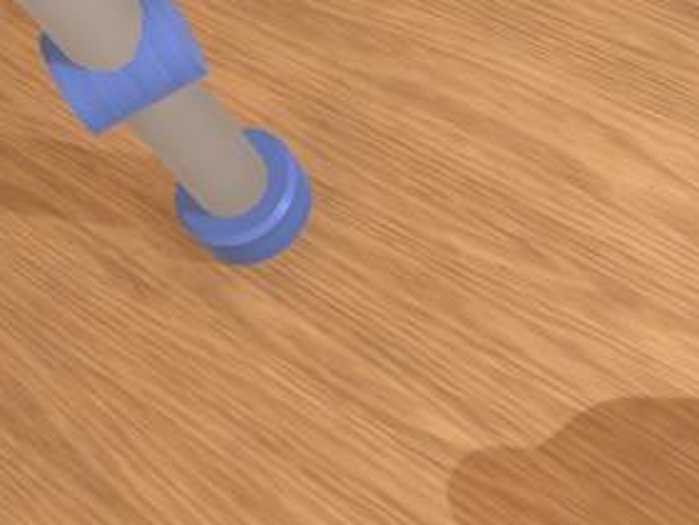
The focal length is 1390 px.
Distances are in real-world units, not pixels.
The segment joining the spot at column 292, row 162 and the spot at column 297, row 172 has a length of 0.6 centimetres.
A straight line from the spot at column 200, row 212 to the spot at column 687, row 1 would be 29.6 centimetres long.
Of the spot at column 235, row 85 and the spot at column 197, row 150, the lower depth value goes to the spot at column 197, row 150.
The distance from the camera to the spot at column 88, row 95 is 63.9 centimetres.
The spot at column 197, row 150 lies at a distance from the spot at column 235, row 85 of about 15.5 centimetres.
The depth of the spot at column 297, row 172 is 78.4 centimetres.
Relative to the camera, the spot at column 200, row 212 sits at a depth of 78.7 centimetres.
The spot at column 292, row 162 lies at roughly 78.5 centimetres from the camera.
